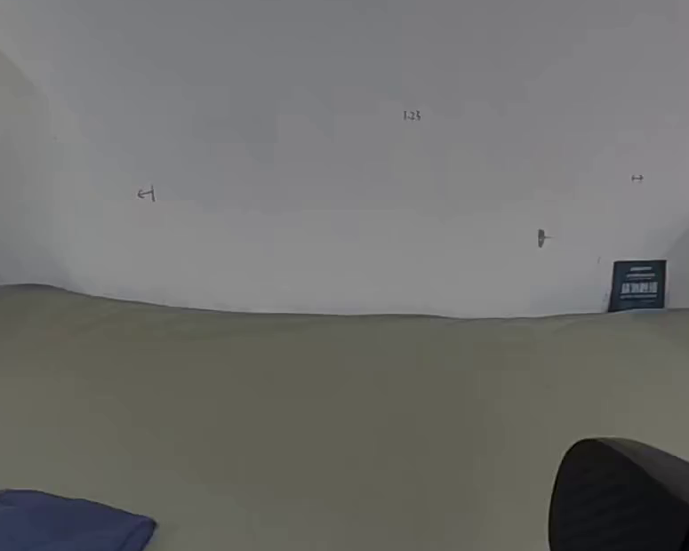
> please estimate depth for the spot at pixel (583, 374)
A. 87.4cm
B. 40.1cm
A
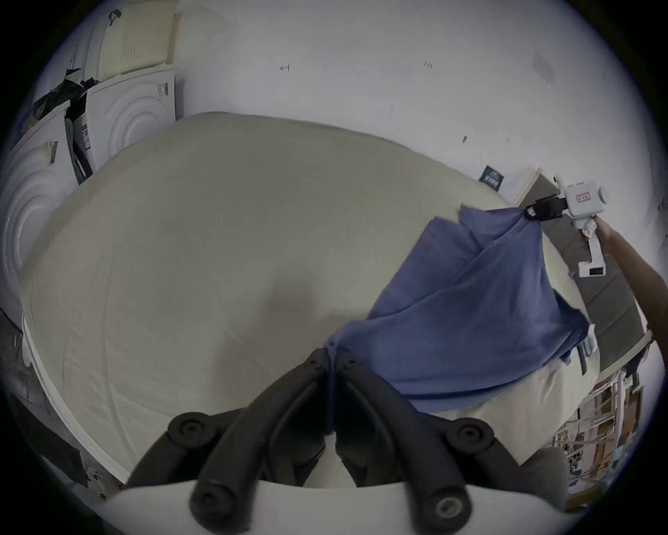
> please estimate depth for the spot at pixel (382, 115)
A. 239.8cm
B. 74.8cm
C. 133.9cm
B
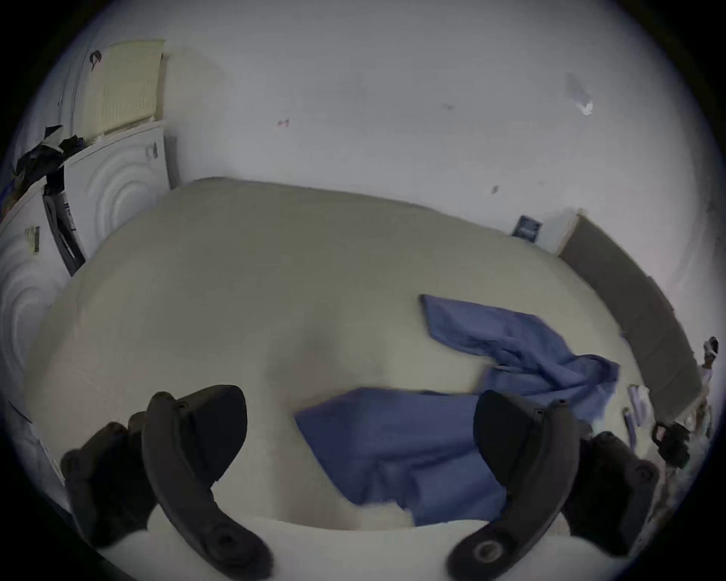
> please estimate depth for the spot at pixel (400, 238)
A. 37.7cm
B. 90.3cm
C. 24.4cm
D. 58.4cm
D
